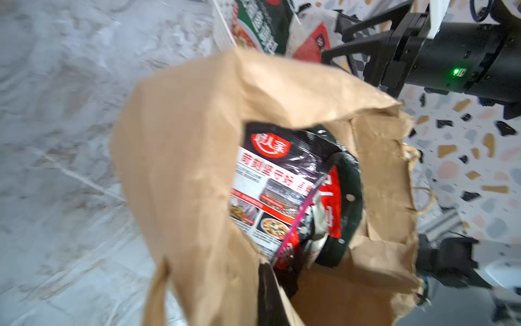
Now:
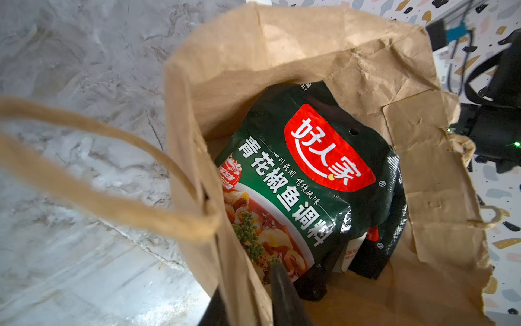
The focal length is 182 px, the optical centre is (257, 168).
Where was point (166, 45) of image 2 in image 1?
[161, 57]
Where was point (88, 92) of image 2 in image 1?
[107, 104]
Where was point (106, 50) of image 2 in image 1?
[116, 71]
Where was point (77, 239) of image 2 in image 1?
[114, 217]
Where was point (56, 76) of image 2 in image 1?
[84, 97]
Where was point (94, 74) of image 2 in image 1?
[110, 91]
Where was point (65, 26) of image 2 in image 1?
[85, 61]
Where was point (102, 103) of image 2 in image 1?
[118, 111]
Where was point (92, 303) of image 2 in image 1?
[133, 268]
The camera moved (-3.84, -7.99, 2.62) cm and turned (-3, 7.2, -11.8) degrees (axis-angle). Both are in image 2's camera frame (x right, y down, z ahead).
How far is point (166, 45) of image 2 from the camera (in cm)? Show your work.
Same point in image 1: (161, 57)
Lens distortion: small, but non-square pixels can throw off triangulation
Estimated depth ≈ 32.7 cm
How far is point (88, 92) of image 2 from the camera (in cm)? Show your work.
Same point in image 1: (107, 104)
Lens distortion: small
Without the rotation = (107, 104) rotated by (3, -7.2, 11.8) degrees = (80, 48)
Shift in y = 48 - 92 = -44 px
Pixels from centre = 48 - 168 = -120 px
Depth = (focal length × move down - pixels from centre × move ahead) / shift = (182 × (-7.99) - (-120) × 2.62) / (-44) = (-1454.18 - (-314.4)) / (-44) = -1139.78 / (-44) = 25.9 cm
